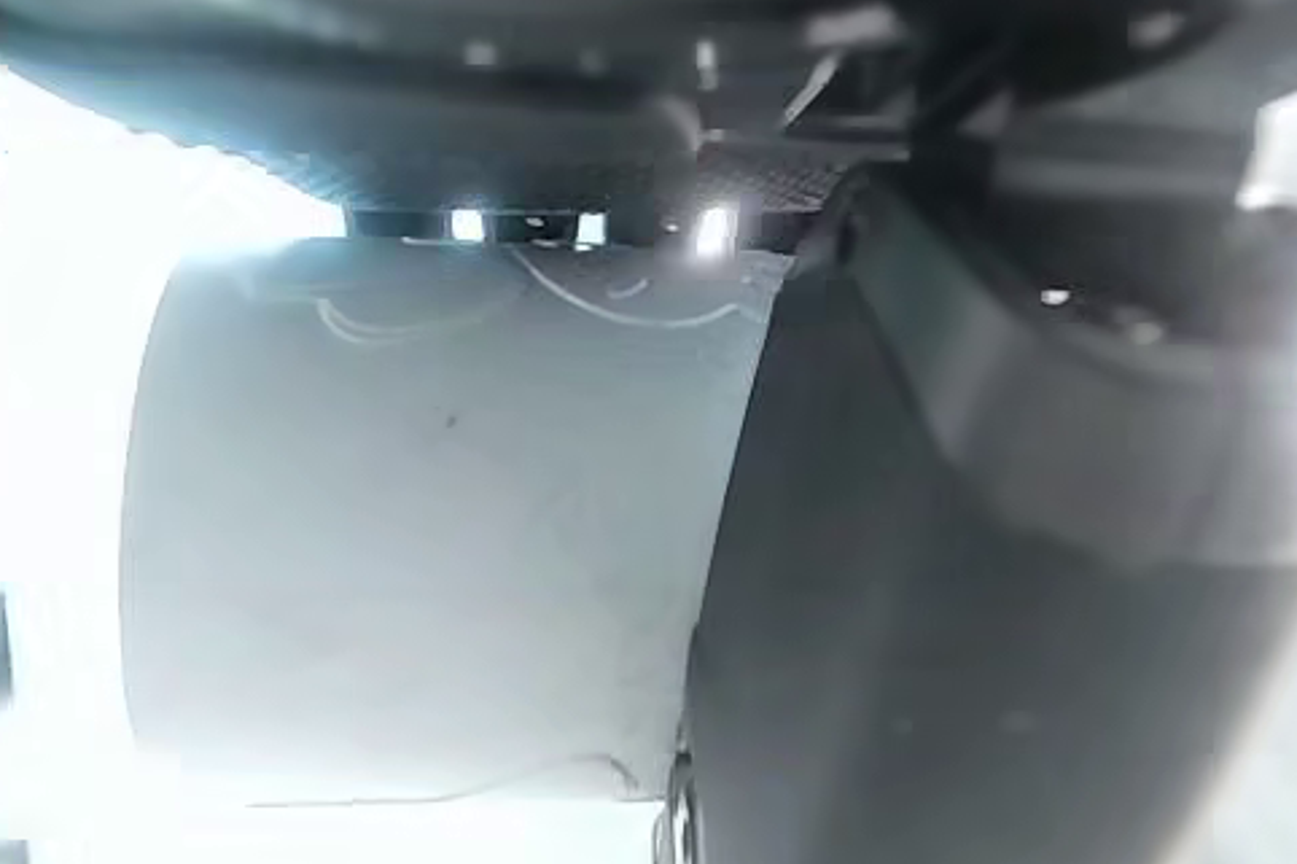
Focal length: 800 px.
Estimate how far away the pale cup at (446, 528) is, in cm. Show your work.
True span ~ 5.6 cm
Opposite edges: (437, 796), (456, 242)
Span in the image = sqrt((456 - 437)**2 + (796 - 242)**2) = 554 px
Distance = focal length * true span / span in the image = 800 * 5.6 / 554 = 8.1 cm
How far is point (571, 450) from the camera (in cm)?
7.8
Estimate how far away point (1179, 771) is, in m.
0.05
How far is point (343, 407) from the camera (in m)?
0.08
